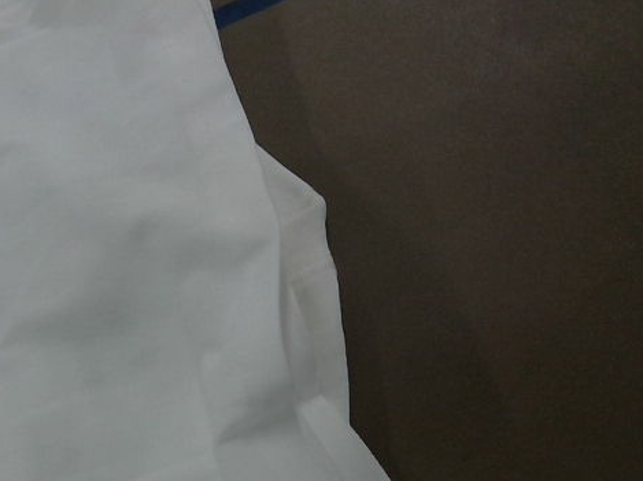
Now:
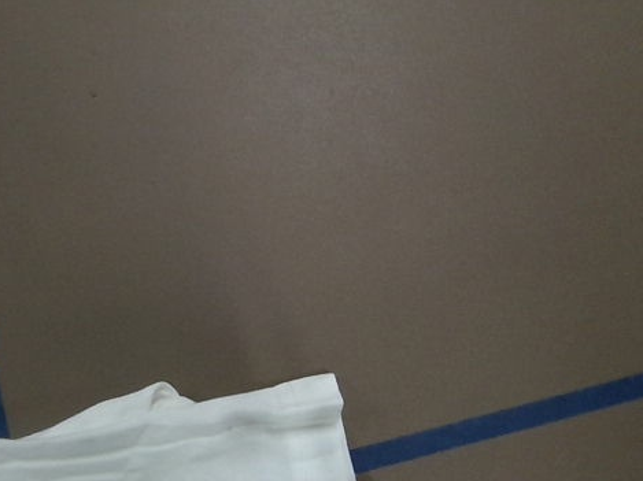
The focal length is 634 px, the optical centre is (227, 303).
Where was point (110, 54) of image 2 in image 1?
out of view
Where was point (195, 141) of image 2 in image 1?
out of view
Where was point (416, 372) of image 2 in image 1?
out of view
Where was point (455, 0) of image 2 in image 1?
out of view
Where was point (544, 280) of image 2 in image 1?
out of view
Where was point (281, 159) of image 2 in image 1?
out of view
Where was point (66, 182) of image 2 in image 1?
out of view
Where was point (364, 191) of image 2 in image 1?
out of view
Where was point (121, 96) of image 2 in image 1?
out of view
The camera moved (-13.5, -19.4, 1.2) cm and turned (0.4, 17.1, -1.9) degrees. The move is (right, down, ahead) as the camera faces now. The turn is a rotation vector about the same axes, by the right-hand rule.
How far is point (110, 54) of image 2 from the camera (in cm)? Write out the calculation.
Match in image 1: out of view, so can't triangulate
Depth ≈ 29.4 cm
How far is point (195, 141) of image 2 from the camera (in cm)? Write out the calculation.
Match in image 1: out of view, so can't triangulate
Depth ≈ 28.5 cm
